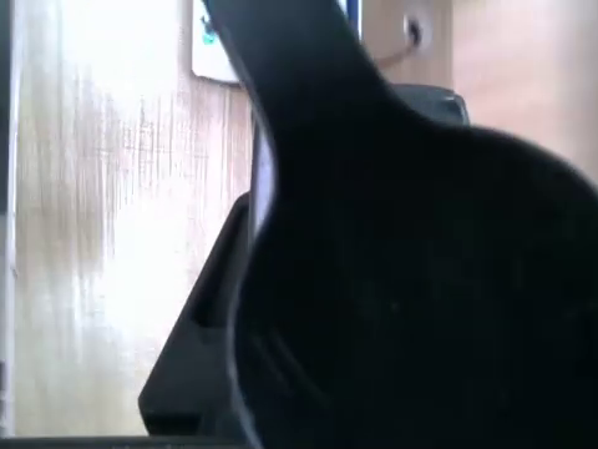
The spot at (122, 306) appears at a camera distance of 270 millimetres.
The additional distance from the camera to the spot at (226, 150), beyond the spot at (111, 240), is 59 millimetres.
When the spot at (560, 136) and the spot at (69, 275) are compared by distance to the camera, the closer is the spot at (69, 275).
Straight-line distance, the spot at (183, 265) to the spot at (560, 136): 412 millimetres.
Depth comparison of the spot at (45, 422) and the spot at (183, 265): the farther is the spot at (183, 265).
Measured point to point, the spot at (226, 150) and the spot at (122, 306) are 139 millimetres apart.
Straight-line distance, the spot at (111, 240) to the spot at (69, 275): 33 millimetres.
